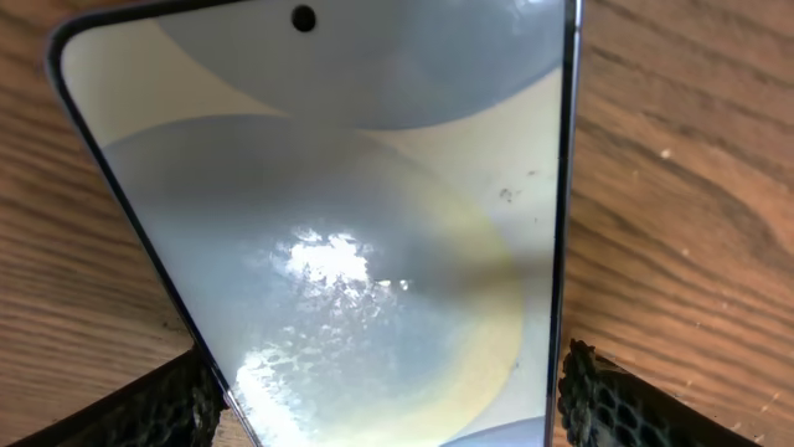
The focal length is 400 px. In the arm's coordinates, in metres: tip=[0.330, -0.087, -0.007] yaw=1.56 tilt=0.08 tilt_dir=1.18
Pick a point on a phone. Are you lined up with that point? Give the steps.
Phone: pixel (329, 137)
Where the gripper would land: (393, 367)
Error right in the image ≈ -0.011 m
Error up in the image ≈ 0.056 m
Image right, in the arm's axes = (cos(yaw), sin(yaw)) = (cos(1.56), sin(1.56)) = (0.011, 1.000)
Image up, in the arm's axes = (-sin(yaw), cos(yaw)) = (-1.000, 0.011)
Move = error right × image right + error up × image up = -0.011 × (0.011, 1.000) + 0.056 × (-1.000, 0.011) = (-0.056, -0.010) m
Goal = tip + move = (0.330, -0.087) + (-0.056, -0.010) = (0.274, -0.097) m
Length of the move = √((-0.056)² + (-0.010)²) = 0.057 m
Lined up (within 0.02 m)? 0.057 ≥ 0.02, so no
